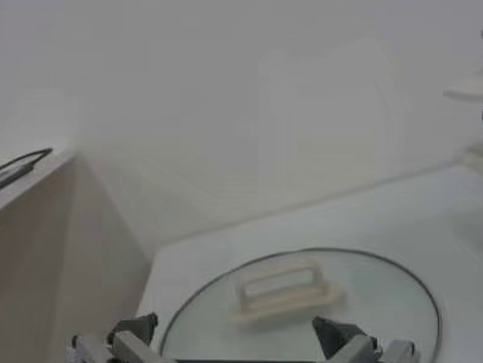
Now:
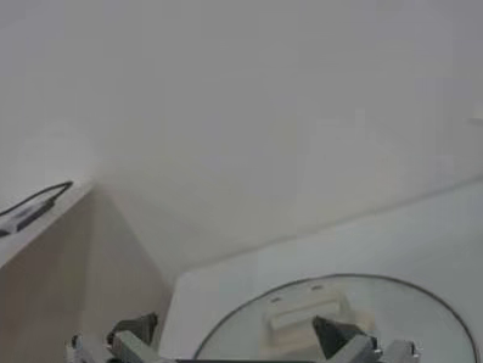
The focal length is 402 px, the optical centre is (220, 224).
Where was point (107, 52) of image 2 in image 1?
[91, 17]
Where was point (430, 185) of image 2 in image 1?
[407, 167]
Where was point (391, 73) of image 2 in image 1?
[374, 53]
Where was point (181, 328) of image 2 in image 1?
[158, 297]
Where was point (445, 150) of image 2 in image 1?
[424, 132]
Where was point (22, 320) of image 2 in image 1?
out of view
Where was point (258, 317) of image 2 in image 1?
[233, 286]
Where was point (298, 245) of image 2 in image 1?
[277, 221]
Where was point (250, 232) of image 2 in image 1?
[230, 206]
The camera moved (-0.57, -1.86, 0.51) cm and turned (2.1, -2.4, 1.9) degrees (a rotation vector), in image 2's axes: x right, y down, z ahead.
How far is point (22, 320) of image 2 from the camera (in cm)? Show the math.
Same point in image 1: out of view, so can't triangulate
Estimated depth ≈ 73.9 cm
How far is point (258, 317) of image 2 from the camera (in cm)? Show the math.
Same point in image 1: (233, 286)
Lens distortion: small
Corrected for the turn = (233, 286) rotated by (-2.1, 2.4, -1.9) degrees = (252, 301)
Parallax in y = 301 - 317 = -16 px
Pixels from centre = 301 - 224 = 77 px
Depth = (focal length · move down - pixels from centre · move ahead) / parallax = (402 · (-1.86) - 77 · 0.51) / (-16) = (-747.72 - 39.27) / (-16) = -786.99 / (-16) = 49.2 cm
